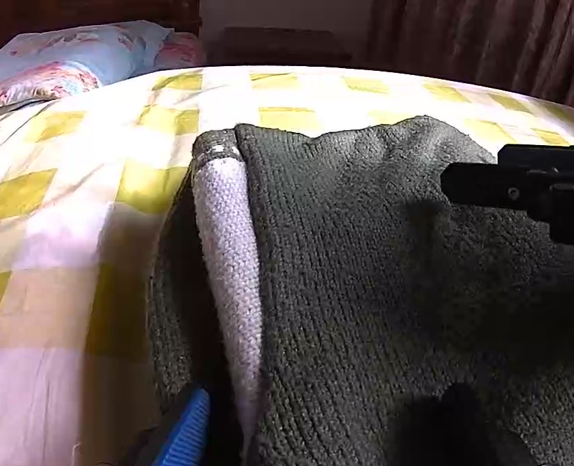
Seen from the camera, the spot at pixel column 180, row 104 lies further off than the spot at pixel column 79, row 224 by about 16.7 cm.
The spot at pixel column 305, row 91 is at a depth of 45.4 cm.
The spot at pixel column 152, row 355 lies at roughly 13.8 cm from the camera.
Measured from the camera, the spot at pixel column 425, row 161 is 22.6 cm away.
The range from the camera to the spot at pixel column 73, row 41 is 91.0 cm.
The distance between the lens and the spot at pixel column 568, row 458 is 9.5 cm.
